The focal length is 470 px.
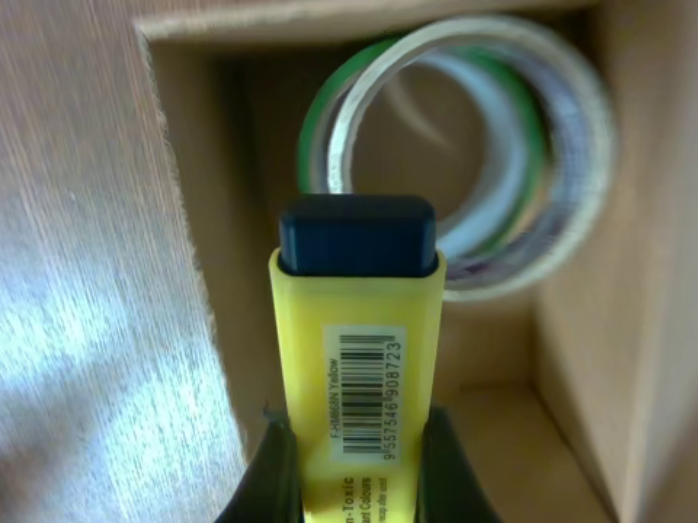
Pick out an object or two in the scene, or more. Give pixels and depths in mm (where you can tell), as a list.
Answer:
- box (215, 276)
- yellow highlighter (359, 334): 68 mm

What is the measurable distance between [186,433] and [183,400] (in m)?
0.024

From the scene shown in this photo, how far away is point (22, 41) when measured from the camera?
211mm

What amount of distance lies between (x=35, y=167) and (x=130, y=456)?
0.177m

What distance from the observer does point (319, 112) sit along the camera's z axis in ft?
0.572

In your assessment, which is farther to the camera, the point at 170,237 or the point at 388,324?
the point at 170,237

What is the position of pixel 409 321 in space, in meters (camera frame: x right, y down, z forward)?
(0.009, 0.009, 0.067)

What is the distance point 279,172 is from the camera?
22.9cm

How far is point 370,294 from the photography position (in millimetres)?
66

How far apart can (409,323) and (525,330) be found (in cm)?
21.1

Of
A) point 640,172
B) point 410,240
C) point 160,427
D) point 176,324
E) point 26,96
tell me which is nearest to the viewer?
point 410,240

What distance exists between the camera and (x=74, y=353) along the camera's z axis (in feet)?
0.876

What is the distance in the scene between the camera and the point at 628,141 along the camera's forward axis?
15.5 cm

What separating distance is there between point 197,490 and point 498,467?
0.193 metres

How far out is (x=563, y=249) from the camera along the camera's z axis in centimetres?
16.6

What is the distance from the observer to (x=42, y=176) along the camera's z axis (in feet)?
0.762

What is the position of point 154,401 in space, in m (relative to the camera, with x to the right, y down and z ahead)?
(-0.113, 0.082, 0.277)
